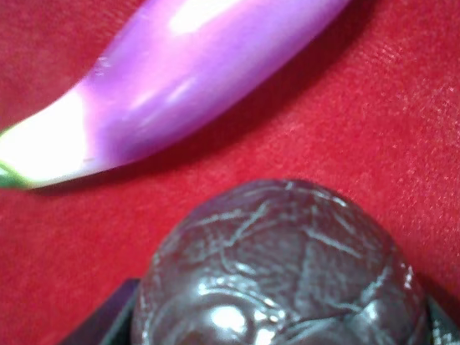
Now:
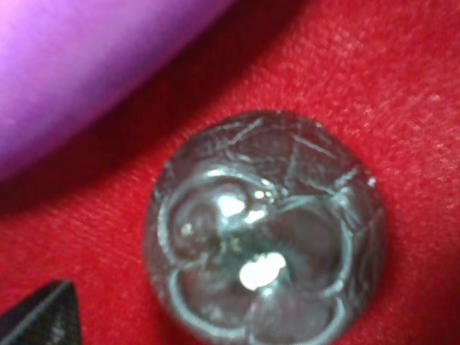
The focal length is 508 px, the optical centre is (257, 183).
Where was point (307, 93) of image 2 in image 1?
[363, 88]
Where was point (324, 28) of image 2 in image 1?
[375, 45]
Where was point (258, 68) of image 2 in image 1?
[330, 71]
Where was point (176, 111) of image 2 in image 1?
[275, 102]
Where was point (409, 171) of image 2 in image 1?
[434, 141]
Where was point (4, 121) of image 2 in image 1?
[191, 104]
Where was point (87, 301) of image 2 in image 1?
hidden
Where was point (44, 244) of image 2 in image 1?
[184, 193]
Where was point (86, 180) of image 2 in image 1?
[214, 149]
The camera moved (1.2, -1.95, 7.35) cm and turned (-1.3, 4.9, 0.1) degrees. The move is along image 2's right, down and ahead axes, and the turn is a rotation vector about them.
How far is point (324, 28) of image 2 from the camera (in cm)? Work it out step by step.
Same point in image 1: (375, 45)
Lens distortion: small
Without the rotation = (375, 45) rotated by (1.3, -4.9, -0.1) degrees = (330, 35)
Disparity in y = 35 - 28 = 7 px, too small to triangulate
Depth by eye: about 13.7 cm
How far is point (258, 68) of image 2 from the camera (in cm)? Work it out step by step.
Same point in image 1: (330, 71)
Lens distortion: small
Without the rotation = (330, 71) rotated by (1.3, -4.9, -0.1) degrees = (286, 60)
Disparity in x = 286 - 258 = 28 px
Pixels from centre = 286 - 257 = 29 px
Depth = (focal length * move right - pixels from centre * move ahead) / disparity = (508 * 1.2 - 29 * 7.35) / 28 = (609.6 - 213.15) / 28 = 396.45 / 28 = 14.2 cm
